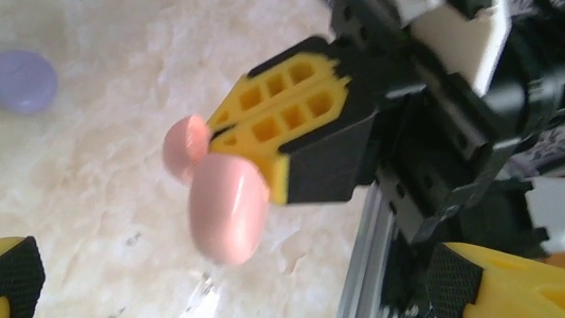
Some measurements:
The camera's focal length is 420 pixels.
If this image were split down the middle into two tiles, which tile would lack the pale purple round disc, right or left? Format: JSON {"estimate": "right"}
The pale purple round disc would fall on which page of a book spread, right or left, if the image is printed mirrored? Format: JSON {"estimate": "right"}
